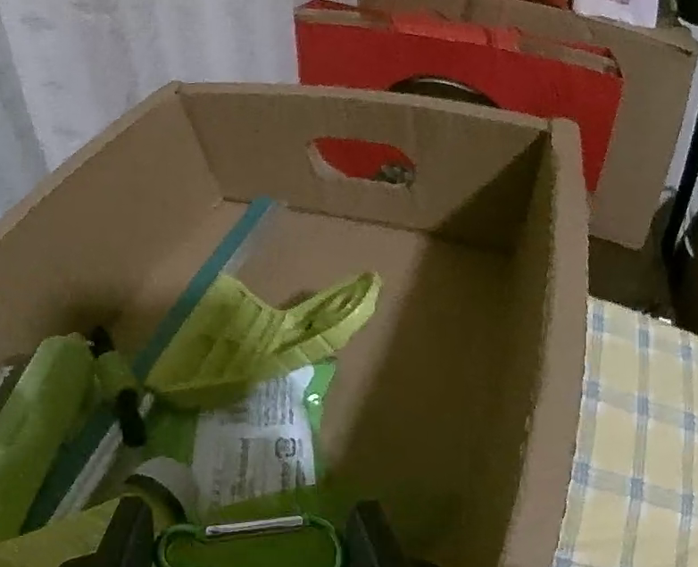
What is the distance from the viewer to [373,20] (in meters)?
0.48

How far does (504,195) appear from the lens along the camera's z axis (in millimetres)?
280

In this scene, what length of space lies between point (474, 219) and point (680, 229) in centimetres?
66.6

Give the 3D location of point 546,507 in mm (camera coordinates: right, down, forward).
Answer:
(46, 47, 110)

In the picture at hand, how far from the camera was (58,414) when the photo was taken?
6.96 inches

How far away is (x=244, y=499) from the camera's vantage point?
18.3 cm

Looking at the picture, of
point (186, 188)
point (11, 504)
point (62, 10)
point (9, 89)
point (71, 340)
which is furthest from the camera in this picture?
point (186, 188)

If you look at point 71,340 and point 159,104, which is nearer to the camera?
point 71,340

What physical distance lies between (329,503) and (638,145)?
52.5 centimetres

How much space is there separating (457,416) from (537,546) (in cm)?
12.8

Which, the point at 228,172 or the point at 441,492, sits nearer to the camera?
the point at 441,492

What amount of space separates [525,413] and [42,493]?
162mm

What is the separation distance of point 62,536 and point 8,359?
11.3cm

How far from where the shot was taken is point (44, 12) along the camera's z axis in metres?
0.21

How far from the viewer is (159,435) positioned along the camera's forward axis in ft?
0.65

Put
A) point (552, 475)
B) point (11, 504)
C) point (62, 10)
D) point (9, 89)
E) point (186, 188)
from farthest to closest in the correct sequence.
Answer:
point (186, 188), point (9, 89), point (62, 10), point (11, 504), point (552, 475)

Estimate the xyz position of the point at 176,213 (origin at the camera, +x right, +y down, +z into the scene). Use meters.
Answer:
(-0.102, -0.044, 0.316)

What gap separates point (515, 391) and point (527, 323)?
1.10 inches

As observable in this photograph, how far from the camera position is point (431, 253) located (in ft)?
1.01

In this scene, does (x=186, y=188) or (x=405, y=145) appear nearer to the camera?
(x=405, y=145)

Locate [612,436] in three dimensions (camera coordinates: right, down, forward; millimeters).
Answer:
(127, 65, 230)

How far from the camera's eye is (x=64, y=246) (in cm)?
23.6

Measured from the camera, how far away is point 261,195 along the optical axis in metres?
0.34
